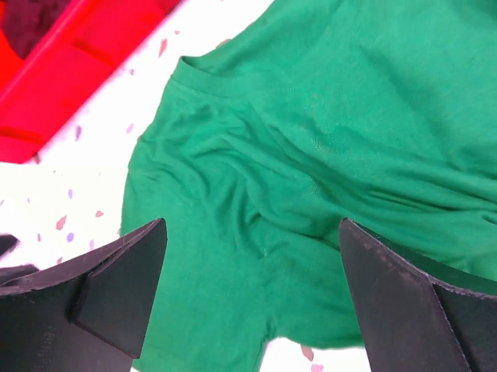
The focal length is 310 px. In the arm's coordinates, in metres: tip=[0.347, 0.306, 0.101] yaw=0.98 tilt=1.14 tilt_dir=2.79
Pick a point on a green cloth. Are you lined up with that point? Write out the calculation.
Green cloth: pixel (351, 108)
Where the gripper would land if it went straight down: (299, 235)
Error right in the image ≈ 0.041 m
Error up in the image ≈ 0.083 m
Image right, in the arm's axes = (cos(yaw), sin(yaw)) = (cos(0.98), sin(0.98)) = (0.557, 0.830)
Image up, in the arm's axes = (-sin(yaw), cos(yaw)) = (-0.830, 0.557)
Move = error right · image right + error up · image up = 0.041 · (0.557, 0.830) + 0.083 · (-0.830, 0.557) = (-0.046, 0.080) m
Target = tip + move = (0.347, 0.306) + (-0.046, 0.080) = (0.301, 0.386) m
Distance to move = √((-0.046)² + 0.080²) = 0.092 m
Lined up (within 0.02 m)? 0.092 ≥ 0.02, so no
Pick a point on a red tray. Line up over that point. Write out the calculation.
Red tray: pixel (97, 32)
Where the gripper would land if it went straight down: (299, 235)
Error right in the image ≈ -0.179 m
Error up in the image ≈ 0.194 m
Image right, in the arm's axes = (cos(yaw), sin(yaw)) = (cos(0.98), sin(0.98)) = (0.557, 0.830)
Image up, in the arm's axes = (-sin(yaw), cos(yaw)) = (-0.830, 0.557)
Move = error right · image right + error up · image up = -0.179 · (0.557, 0.830) + 0.194 · (-0.830, 0.557) = (-0.261, -0.041) m
Target = tip + move = (0.347, 0.306) + (-0.261, -0.041) = (0.086, 0.265) m
Distance to move = √((-0.261)² + (-0.041)²) = 0.264 m
Lined up before the move (within 0.02 m)? 0.264 ≥ 0.02, so no
